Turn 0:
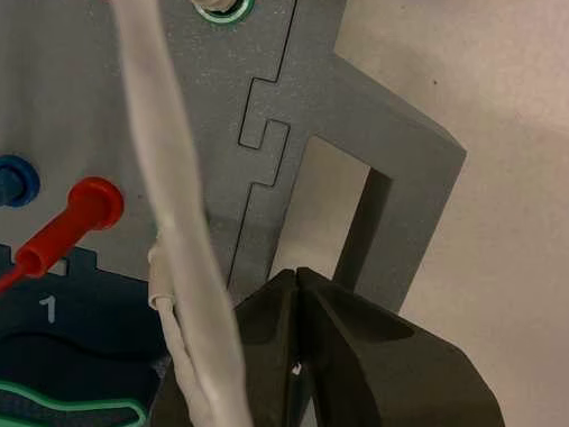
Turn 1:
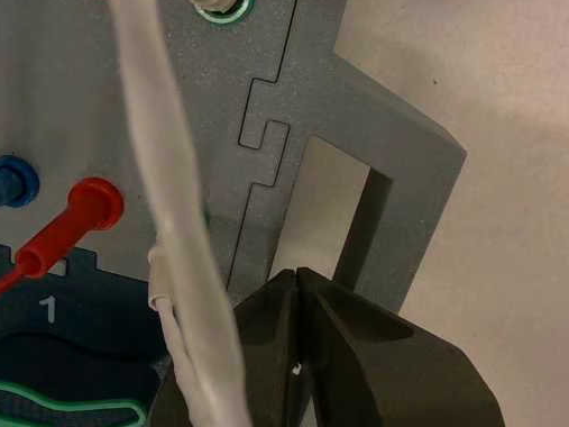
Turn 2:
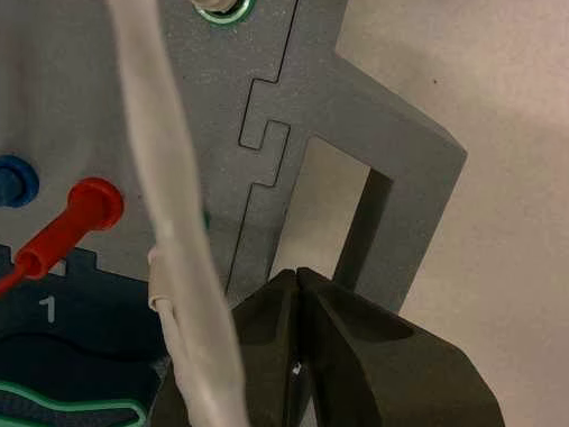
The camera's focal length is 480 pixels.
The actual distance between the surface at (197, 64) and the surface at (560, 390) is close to 24cm.
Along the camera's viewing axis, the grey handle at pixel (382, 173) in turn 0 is 12cm out.
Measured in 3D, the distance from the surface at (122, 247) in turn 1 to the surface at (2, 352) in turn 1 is 5cm.
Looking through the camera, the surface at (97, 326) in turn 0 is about 14cm away.
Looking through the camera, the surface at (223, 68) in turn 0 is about 11cm away.
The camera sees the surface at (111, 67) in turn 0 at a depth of 11cm.
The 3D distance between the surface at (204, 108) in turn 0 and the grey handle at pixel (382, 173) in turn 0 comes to 5cm.
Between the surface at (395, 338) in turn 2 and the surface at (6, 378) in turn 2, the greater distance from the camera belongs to the surface at (6, 378) in turn 2.
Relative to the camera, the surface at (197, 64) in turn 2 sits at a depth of 11cm.
